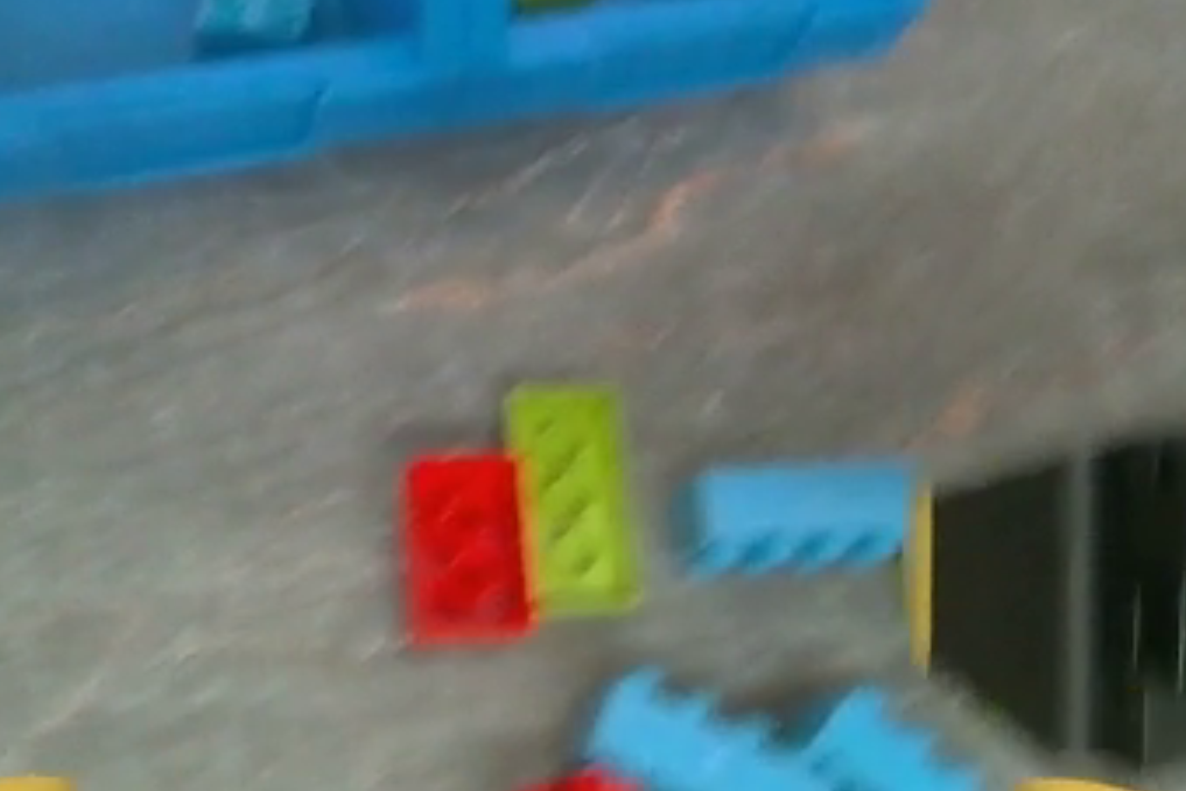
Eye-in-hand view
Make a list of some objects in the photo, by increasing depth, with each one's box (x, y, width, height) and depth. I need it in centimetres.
red toy brick: [402, 452, 130, 196]; 36.7 cm
blue toy brick: [682, 458, 235, 120]; 37.8 cm
lime green toy brick: [504, 385, 136, 231]; 38.3 cm

